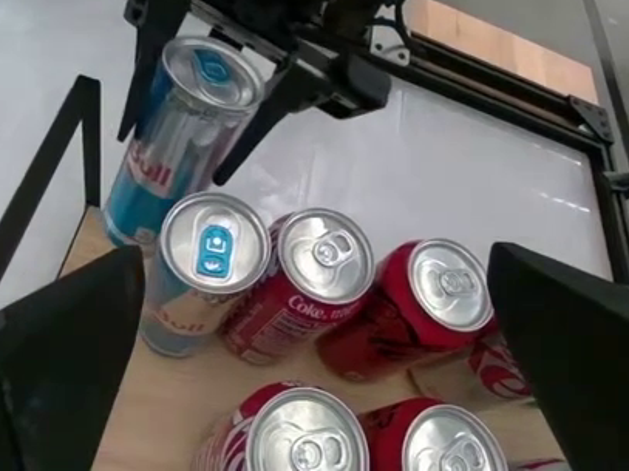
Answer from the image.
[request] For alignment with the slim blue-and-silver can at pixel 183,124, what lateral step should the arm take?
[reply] left: 5.2 centimeters
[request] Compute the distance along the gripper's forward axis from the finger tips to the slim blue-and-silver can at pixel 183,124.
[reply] 13.3 centimeters
